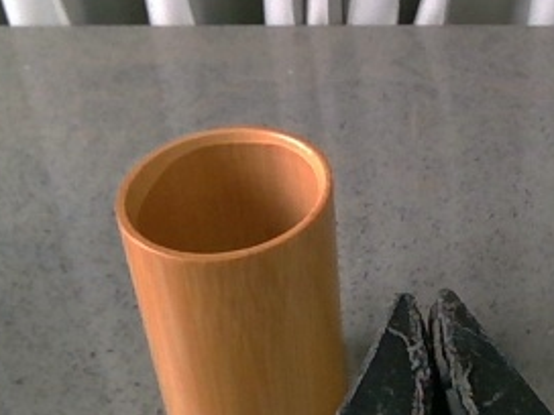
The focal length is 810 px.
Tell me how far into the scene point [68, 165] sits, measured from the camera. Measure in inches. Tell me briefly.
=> Point [68, 165] appears at a camera distance of 21.9in.
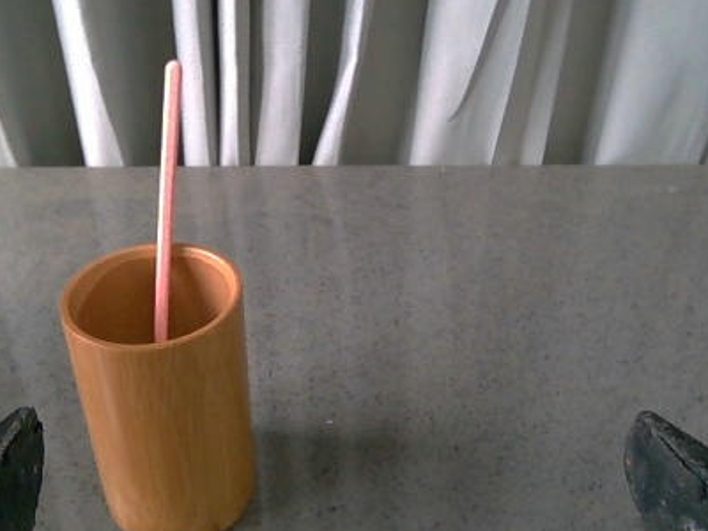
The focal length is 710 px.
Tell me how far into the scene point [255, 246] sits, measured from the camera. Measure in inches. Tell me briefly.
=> Point [255, 246] appears at a camera distance of 22.9in.
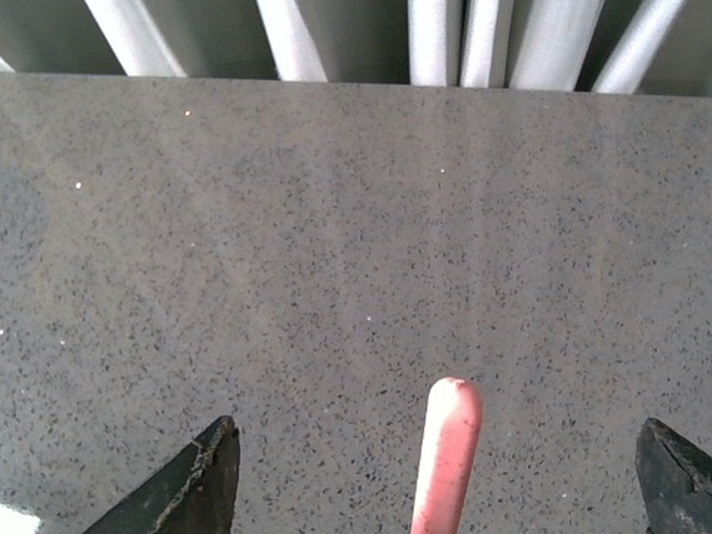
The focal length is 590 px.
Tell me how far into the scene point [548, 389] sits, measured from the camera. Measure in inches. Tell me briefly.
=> Point [548, 389] appears at a camera distance of 11.4in.
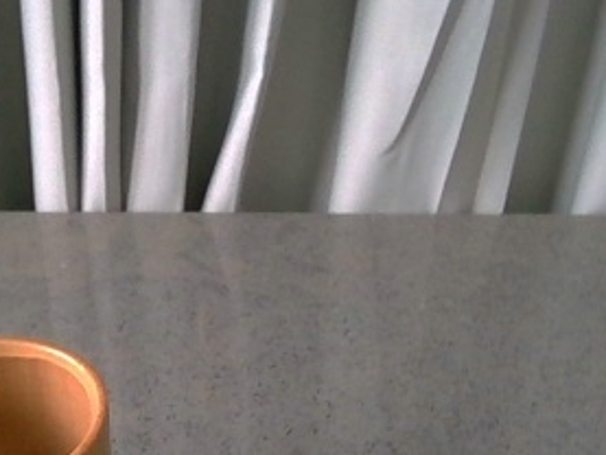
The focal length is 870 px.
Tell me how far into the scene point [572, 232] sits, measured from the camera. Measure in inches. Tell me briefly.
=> Point [572, 232] appears at a camera distance of 27.0in.
